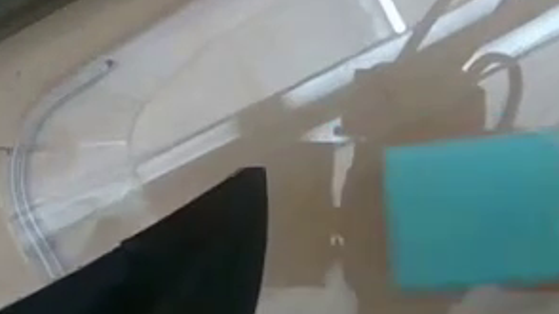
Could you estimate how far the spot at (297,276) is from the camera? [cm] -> 15.3
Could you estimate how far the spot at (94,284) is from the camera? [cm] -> 7.1
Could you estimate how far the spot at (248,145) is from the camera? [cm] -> 15.3
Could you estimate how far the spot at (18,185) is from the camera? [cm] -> 16.4
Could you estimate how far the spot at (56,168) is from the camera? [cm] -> 16.2
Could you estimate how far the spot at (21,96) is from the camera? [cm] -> 16.2
